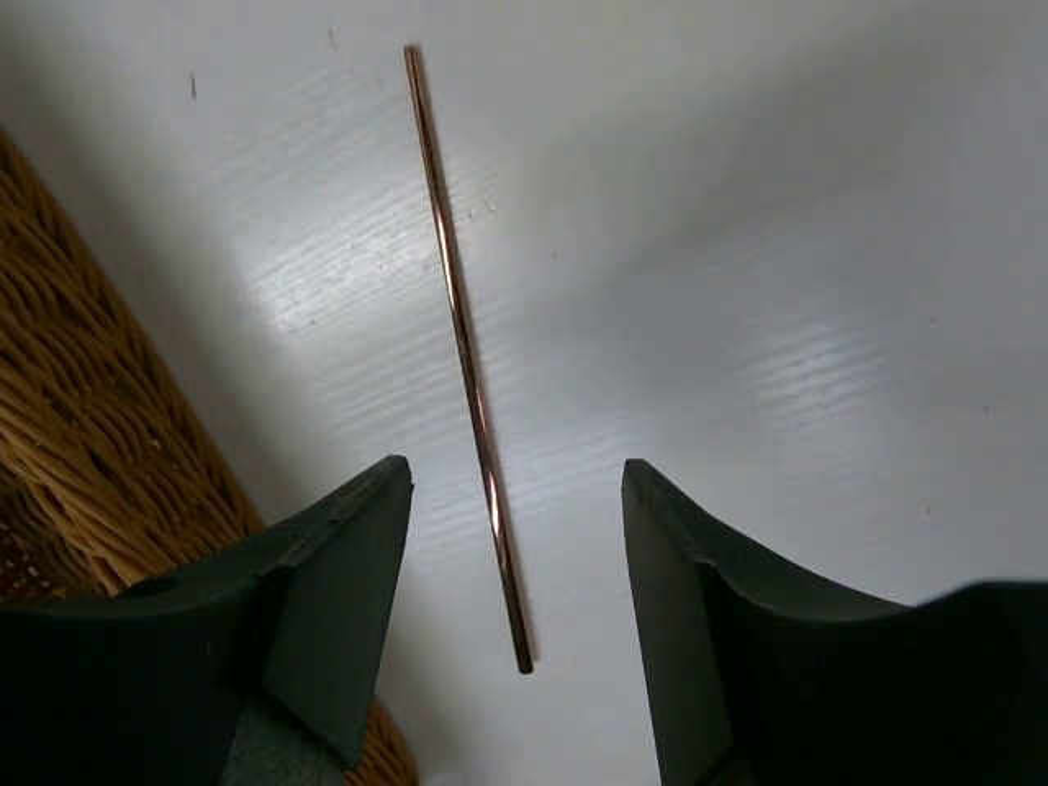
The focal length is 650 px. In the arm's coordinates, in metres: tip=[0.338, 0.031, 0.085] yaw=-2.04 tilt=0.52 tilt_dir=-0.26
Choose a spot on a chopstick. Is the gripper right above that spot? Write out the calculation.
Chopstick: pixel (467, 352)
Spot straight below the gripper: (546, 371)
Gap right in the image ≈ -0.026 m
Gap up in the image ≈ 0.006 m
Image right, in the arm's axes = (cos(yaw), sin(yaw)) = (cos(-2.04), sin(-2.04)) = (-0.452, -0.892)
Image up, in the arm's axes = (-sin(yaw), cos(yaw)) = (0.892, -0.452)
Move = gap right · image right + gap up · image up = -0.026 · (-0.452, -0.892) + 0.006 · (0.892, -0.452) = (0.017, 0.020) m
New position = tip + move = (0.338, 0.031) + (0.017, 0.020) = (0.355, 0.051) m
Distance to move = √(0.017² + 0.020²) = 0.026 m
Lined up (within 0.02 m)? 0.026 ≥ 0.02, so no
